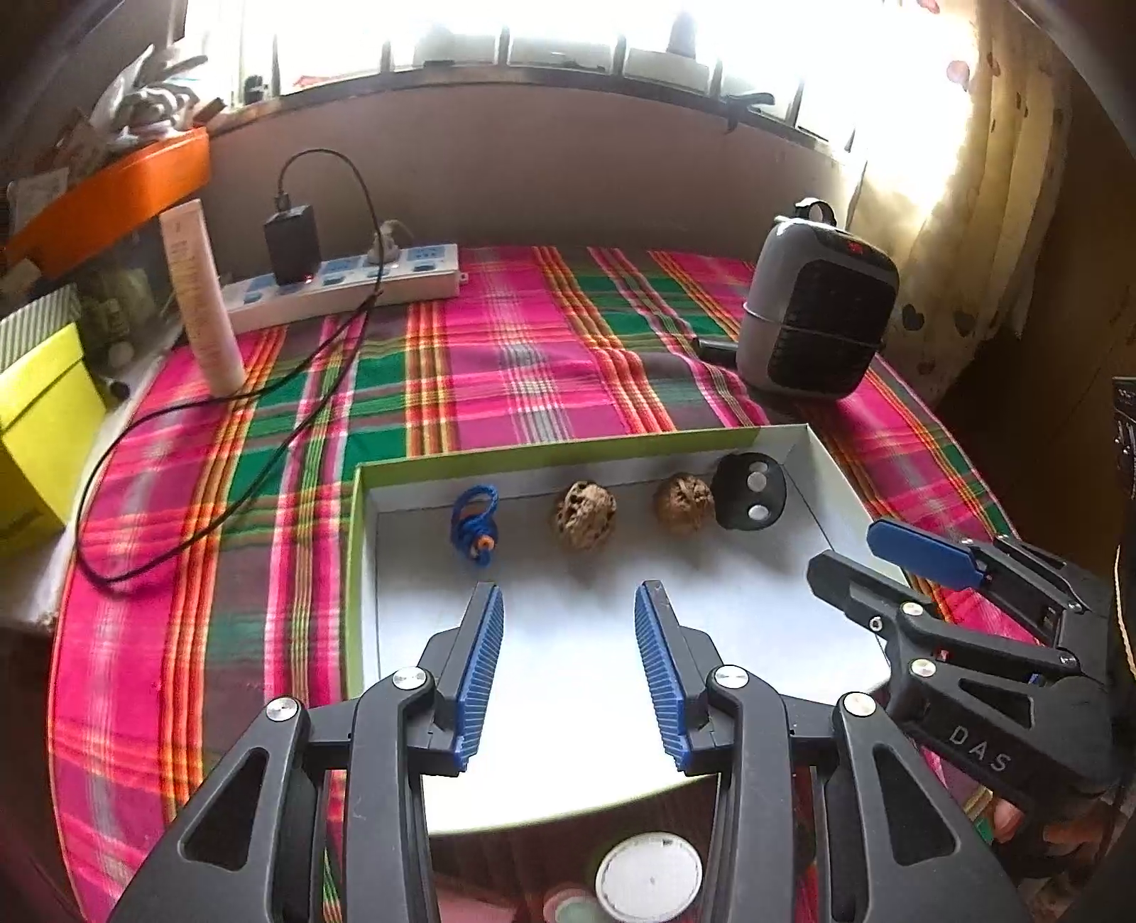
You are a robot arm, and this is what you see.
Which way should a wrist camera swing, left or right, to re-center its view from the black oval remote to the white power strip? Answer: left
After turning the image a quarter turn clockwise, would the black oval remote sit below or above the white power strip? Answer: below
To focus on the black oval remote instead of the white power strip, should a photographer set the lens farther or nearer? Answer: nearer
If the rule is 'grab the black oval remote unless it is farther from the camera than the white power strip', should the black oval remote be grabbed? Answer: yes
